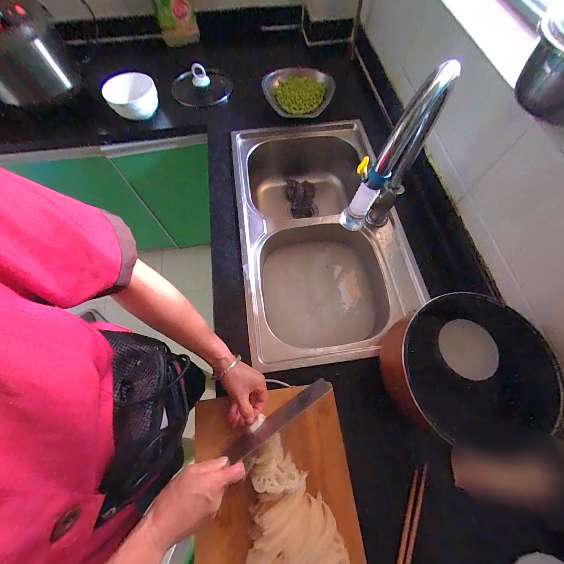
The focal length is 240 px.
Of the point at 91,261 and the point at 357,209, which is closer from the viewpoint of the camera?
the point at 91,261

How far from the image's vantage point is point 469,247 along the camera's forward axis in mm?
541

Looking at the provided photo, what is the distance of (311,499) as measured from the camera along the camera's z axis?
0.384m

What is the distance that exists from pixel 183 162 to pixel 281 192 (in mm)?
332

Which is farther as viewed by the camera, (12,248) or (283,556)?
(283,556)

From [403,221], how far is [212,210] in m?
0.508

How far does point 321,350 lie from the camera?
1.724 ft

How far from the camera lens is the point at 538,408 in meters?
0.380

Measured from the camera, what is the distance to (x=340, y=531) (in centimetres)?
37.0

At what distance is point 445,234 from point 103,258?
0.654m

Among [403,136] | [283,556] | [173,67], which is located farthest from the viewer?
[173,67]

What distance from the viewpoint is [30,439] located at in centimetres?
17.0

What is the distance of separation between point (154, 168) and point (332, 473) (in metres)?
0.973

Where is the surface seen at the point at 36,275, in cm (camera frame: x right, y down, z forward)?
(-21.6, -0.5, 21.4)

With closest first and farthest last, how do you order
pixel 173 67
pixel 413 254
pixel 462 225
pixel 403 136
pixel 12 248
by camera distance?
pixel 12 248, pixel 403 136, pixel 462 225, pixel 413 254, pixel 173 67

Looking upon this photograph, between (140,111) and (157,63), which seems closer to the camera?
(140,111)

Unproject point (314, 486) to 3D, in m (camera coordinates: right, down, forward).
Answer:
(0.054, 0.336, 0.401)

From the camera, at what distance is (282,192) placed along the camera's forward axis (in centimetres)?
86.2

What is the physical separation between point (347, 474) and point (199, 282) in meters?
1.152

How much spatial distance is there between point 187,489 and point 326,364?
299mm

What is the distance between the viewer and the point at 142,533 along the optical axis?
0.269 metres

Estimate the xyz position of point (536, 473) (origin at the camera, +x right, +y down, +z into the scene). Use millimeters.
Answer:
(393, 295, 377)

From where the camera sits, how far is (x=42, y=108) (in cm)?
69.0
